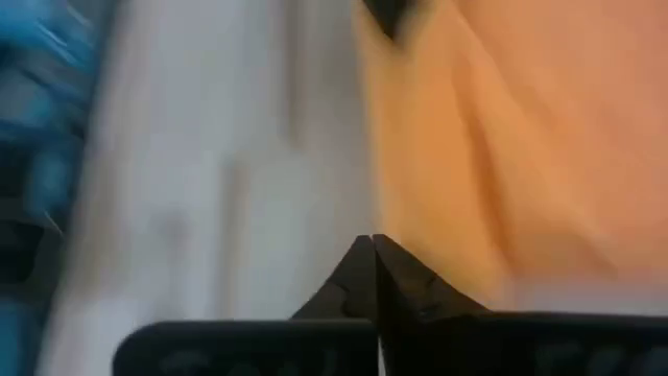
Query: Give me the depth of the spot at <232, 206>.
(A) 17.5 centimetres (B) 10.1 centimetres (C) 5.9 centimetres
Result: A
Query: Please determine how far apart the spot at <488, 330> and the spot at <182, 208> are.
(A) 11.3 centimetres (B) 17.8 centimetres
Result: B
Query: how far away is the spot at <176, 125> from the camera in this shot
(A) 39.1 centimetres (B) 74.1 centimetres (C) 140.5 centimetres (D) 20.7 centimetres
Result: D
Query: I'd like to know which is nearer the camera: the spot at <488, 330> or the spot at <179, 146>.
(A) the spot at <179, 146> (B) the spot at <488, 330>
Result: B
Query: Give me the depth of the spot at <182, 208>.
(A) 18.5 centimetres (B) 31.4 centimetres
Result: A
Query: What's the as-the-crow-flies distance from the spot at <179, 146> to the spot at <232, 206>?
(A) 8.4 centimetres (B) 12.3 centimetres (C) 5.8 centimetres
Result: C
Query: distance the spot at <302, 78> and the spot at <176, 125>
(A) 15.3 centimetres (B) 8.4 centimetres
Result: B
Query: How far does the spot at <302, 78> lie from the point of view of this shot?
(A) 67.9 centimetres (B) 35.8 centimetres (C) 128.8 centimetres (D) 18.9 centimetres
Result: D
